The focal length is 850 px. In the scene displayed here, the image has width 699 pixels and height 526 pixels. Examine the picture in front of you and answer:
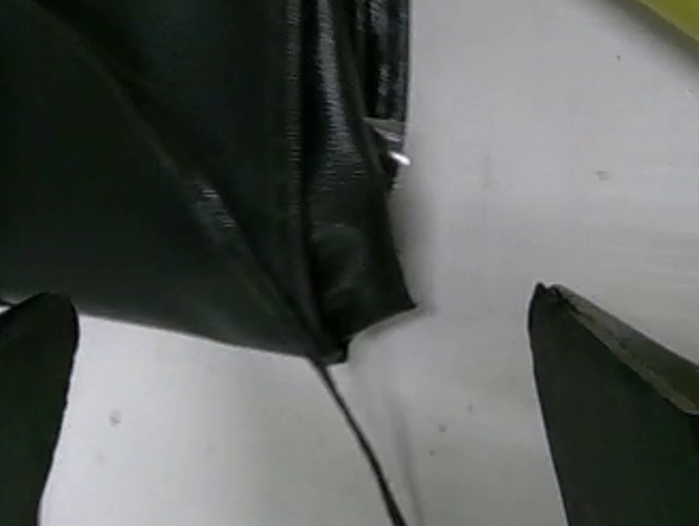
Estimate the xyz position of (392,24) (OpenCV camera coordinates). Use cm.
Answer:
(0.9, -4.9, 17.1)

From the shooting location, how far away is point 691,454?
0.086 meters

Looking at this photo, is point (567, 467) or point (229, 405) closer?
point (567, 467)

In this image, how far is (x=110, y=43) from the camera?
0.175m

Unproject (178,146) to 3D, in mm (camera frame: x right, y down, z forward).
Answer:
(-35, -24, 172)

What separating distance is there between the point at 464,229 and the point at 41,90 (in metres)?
0.100

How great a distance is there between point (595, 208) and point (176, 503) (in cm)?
13.5

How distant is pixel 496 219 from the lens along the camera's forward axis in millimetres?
174

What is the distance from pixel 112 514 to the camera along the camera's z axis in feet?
0.785

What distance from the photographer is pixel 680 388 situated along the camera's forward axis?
98mm

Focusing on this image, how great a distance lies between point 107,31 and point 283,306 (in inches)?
2.73

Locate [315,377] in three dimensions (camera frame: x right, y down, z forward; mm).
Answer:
(-8, 27, 201)

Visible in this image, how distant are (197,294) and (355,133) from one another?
51 millimetres

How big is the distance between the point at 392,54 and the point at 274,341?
0.064 metres

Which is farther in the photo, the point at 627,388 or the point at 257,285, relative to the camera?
the point at 257,285

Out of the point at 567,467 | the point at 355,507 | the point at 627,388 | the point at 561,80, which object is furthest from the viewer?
the point at 355,507

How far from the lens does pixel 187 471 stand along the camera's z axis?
22.4 cm

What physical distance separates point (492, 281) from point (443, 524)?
0.183ft

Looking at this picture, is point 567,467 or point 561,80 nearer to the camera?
point 567,467

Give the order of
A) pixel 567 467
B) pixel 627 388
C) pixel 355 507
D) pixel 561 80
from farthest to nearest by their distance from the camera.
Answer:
pixel 355 507
pixel 561 80
pixel 567 467
pixel 627 388

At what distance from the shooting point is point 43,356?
0.135 m

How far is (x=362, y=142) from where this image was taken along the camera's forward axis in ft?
0.518

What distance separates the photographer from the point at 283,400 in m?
0.206
